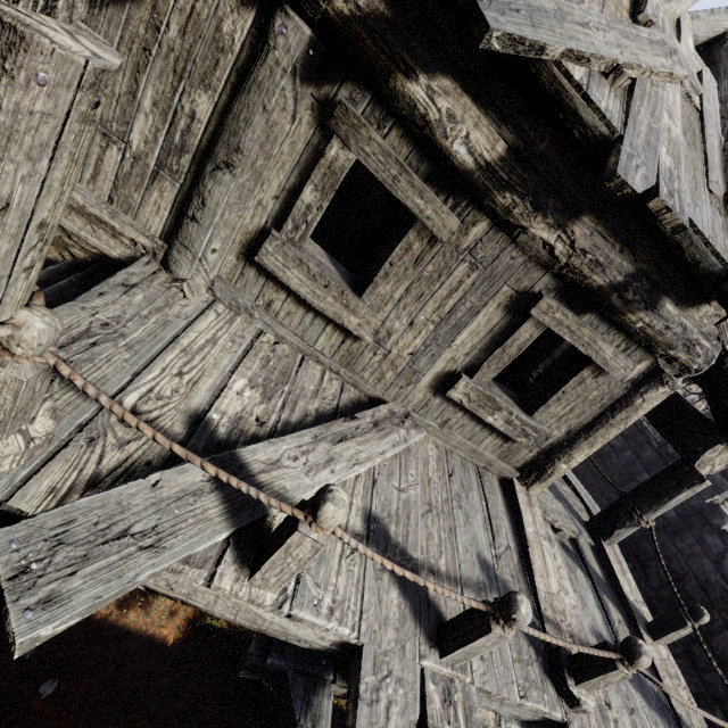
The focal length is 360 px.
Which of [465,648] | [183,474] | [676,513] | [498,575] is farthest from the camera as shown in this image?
[676,513]

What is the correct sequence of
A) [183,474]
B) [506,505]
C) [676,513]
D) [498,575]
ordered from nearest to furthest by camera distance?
[183,474]
[498,575]
[506,505]
[676,513]

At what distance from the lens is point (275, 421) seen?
119 inches

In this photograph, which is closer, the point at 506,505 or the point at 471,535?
the point at 471,535

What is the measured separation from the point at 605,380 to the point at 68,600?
4.67 metres

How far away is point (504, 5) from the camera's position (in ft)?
6.75

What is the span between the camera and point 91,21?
2545mm

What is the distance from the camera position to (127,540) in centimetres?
181

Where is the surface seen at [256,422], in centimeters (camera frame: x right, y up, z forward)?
(-85, -46, 288)

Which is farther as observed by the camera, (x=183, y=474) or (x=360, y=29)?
(x=360, y=29)

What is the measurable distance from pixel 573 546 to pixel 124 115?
7.18 m

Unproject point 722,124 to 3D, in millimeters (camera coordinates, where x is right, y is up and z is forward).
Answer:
(4302, 2870, 4363)

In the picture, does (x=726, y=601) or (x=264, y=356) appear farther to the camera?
(x=726, y=601)

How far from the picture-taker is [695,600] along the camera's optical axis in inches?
317

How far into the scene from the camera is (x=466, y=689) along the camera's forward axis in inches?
101

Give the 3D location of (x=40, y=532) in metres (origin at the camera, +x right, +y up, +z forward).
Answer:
(-1.47, -0.77, 1.66)

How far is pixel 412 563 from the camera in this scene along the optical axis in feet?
9.65

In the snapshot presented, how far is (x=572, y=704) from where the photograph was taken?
3018mm

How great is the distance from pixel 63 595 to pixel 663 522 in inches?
479

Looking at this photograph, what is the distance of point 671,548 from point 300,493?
35.6 feet

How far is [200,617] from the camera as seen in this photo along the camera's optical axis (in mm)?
3881

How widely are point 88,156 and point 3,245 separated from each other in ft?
7.97

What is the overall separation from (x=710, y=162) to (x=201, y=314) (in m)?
4.94
